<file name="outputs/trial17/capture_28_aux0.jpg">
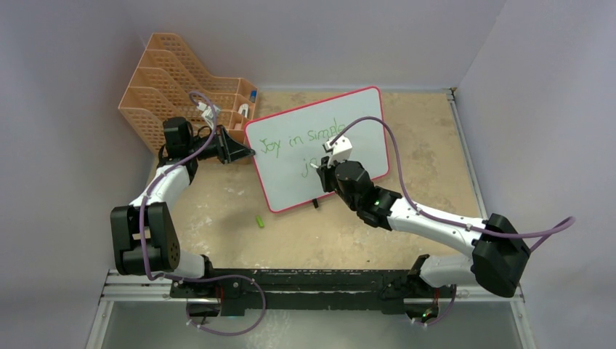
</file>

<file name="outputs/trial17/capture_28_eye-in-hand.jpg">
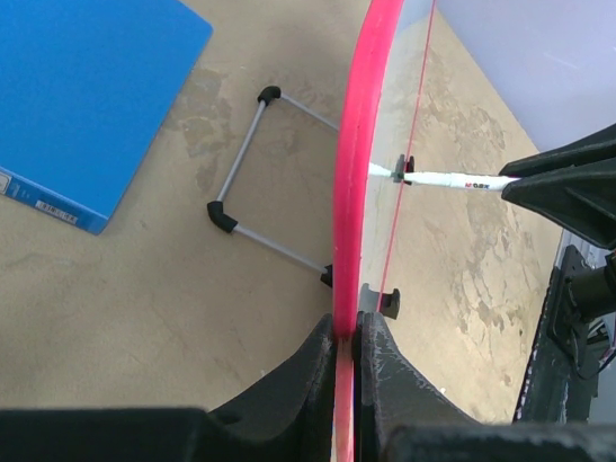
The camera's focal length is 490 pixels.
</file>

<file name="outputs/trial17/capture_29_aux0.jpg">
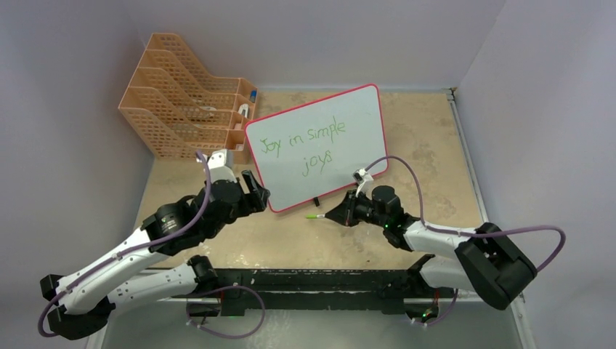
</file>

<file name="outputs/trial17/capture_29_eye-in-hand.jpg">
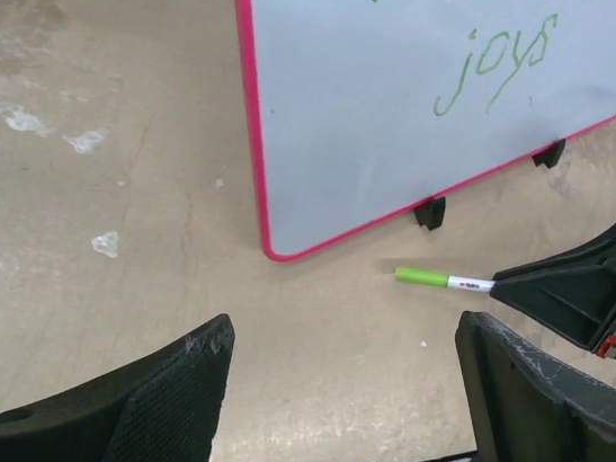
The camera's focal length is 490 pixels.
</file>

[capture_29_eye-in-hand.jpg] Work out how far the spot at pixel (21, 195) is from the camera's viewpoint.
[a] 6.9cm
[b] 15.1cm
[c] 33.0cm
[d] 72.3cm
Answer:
[c] 33.0cm
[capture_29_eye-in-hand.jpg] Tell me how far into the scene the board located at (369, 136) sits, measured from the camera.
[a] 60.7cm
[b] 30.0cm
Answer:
[b] 30.0cm
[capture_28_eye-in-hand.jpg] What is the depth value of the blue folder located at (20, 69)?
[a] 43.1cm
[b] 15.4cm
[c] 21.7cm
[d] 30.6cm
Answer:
[d] 30.6cm
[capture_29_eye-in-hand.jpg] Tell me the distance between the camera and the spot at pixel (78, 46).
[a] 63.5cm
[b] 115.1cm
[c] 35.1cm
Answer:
[c] 35.1cm
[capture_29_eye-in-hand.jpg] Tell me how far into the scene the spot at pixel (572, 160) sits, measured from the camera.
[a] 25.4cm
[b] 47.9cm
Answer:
[b] 47.9cm
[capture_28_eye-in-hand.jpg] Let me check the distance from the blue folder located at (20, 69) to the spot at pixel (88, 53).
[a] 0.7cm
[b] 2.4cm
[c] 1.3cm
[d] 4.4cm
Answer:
[d] 4.4cm
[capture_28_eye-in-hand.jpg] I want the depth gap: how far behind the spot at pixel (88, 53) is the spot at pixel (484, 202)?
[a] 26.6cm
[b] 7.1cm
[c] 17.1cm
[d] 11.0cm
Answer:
[a] 26.6cm
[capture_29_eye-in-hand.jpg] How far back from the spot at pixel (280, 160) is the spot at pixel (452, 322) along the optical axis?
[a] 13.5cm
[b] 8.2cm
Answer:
[a] 13.5cm
